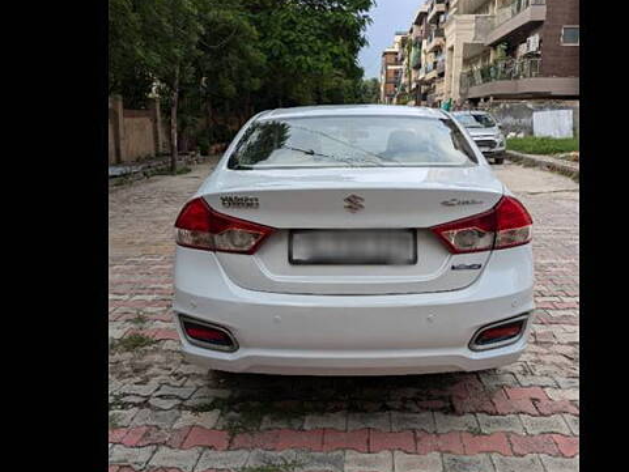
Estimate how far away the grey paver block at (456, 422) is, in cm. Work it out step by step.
Edge pixels: (434, 423), (479, 423)
Actual size ≈ 21.9 cm
Size in the image = 479 − 434 = 45 px
Focal length ≈ 630 px
Depth = focal length × actual size / size in the image = 630 × 21.9 / 45 = 306.6 cm
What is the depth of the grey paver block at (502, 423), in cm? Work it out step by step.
Edge pixels: (476, 423), (523, 425)
Actual size ≈ 23.3 cm
Size in the image = √((523 − 476)² + (425 − 423)²) = 47 px
Depth = focal length × actual size / size in the image = 630 × 23.3 / 47 = 312.3 cm
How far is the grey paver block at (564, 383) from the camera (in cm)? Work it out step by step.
Edge pixels: (553, 383), (578, 382)
Actual size ≈ 14.2 cm
Size in the image = √((578 − 553)² + (383 − 382)²) = 25 px
Depth = focal length × actual size / size in the image = 630 × 14.2 / 25 = 357.8 cm
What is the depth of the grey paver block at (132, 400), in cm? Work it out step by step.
Edge pixels: (119, 398), (146, 402)
Actual size ≈ 14.4 cm
Size in the image = √((146 − 119)² + (402 − 398)²) = 27 px
Depth = focal length × actual size / size in the image = 630 × 14.4 / 27 = 336.0 cm
